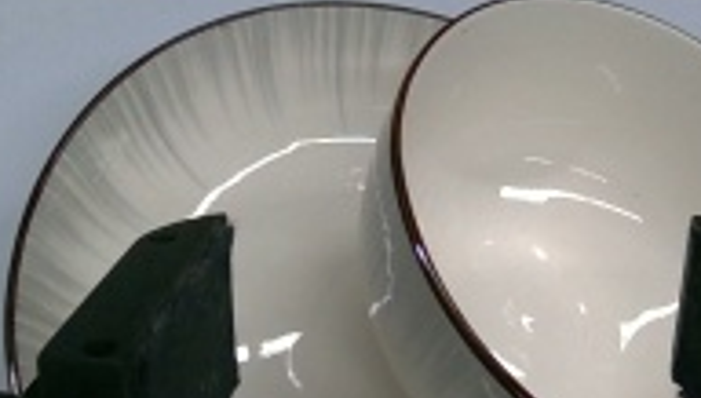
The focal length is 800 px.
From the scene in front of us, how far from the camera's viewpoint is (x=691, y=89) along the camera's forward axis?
7.45 inches

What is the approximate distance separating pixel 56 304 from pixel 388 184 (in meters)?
0.075

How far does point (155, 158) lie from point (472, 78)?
78mm

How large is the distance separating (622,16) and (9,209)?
0.153 metres

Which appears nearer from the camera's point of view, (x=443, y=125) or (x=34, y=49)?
(x=443, y=125)

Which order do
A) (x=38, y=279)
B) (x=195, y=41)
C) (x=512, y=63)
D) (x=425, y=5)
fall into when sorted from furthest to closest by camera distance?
(x=425, y=5), (x=195, y=41), (x=512, y=63), (x=38, y=279)

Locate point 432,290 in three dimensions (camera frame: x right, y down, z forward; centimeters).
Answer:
(1.3, 1.5, 12.6)

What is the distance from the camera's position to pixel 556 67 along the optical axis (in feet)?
0.611

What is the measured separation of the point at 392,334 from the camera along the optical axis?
145 mm

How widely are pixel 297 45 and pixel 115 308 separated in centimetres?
14.8

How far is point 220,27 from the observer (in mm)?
206

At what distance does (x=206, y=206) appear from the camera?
0.666 feet

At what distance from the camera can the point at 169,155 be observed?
0.655 ft

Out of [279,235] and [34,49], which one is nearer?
[279,235]

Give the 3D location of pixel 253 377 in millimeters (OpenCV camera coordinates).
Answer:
(-22, 42, 183)

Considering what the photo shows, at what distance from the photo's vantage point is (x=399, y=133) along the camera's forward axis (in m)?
0.141

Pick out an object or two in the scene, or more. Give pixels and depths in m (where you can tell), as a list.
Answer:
- plate (177, 180): 0.200 m
- bowl (582, 235)

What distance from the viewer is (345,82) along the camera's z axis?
227 mm
